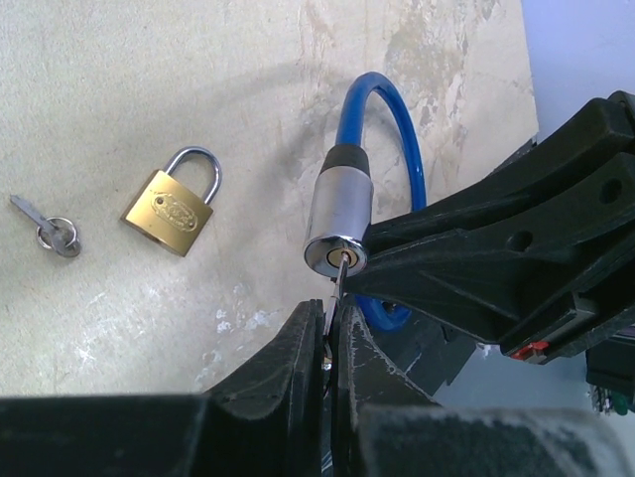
Checking: how far is the spot at pixel (114,116) from my camera right now?
roughly 21.9 cm
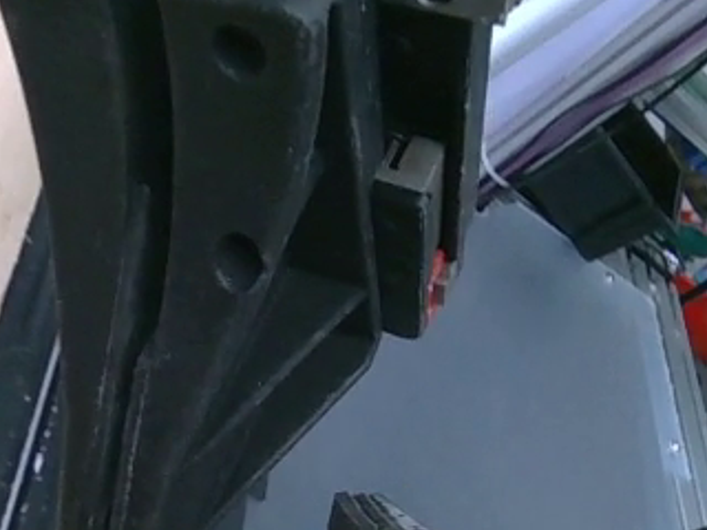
Checking: how far is the spot at pixel (602,20) from my camera right now?
roughly 46.4 cm
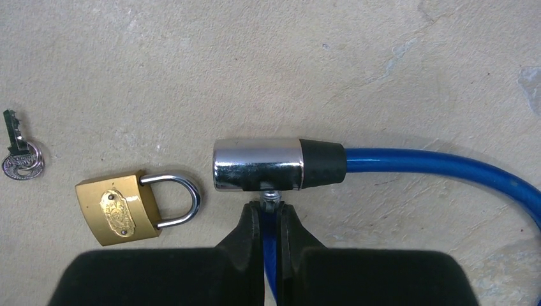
Checking: how far is the spot at pixel (69,16) from my camera right now?
roughly 11.9 cm
